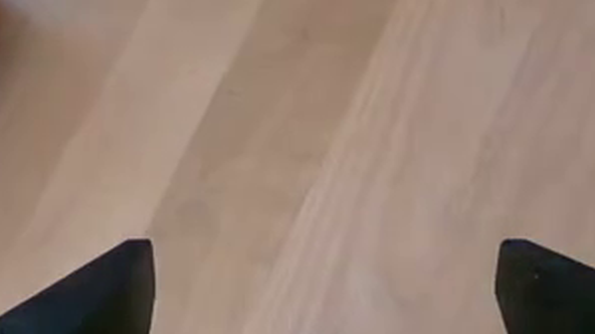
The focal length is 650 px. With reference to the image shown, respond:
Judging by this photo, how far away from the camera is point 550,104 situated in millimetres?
203

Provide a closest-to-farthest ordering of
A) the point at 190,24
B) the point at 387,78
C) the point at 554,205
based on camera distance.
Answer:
1. the point at 554,205
2. the point at 387,78
3. the point at 190,24

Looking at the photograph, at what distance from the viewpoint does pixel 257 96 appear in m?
0.226

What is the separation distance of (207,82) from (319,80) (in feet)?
0.135

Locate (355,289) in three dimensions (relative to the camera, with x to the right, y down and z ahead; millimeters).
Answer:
(17, 37, 195)

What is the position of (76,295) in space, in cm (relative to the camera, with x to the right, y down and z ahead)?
(-2.9, 1.7, 8.2)

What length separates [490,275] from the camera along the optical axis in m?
0.189

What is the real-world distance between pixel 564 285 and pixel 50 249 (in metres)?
0.183

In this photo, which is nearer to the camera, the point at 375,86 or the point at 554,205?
the point at 554,205

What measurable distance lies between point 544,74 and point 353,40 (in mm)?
63

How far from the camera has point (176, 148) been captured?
22.6cm

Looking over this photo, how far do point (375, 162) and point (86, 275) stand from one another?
132 mm

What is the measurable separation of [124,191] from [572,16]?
0.160 meters

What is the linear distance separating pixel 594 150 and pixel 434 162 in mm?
46

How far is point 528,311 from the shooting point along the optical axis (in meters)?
0.096

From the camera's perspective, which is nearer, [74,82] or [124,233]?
[124,233]

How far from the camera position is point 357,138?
213 mm

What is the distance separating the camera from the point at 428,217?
0.651ft

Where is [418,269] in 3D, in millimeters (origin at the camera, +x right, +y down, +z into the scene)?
(36, 30, 194)

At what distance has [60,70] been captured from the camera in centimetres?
25.1

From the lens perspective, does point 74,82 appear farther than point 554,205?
Yes

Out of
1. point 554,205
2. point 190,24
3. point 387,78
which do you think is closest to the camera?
point 554,205

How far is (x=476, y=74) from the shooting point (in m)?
0.212
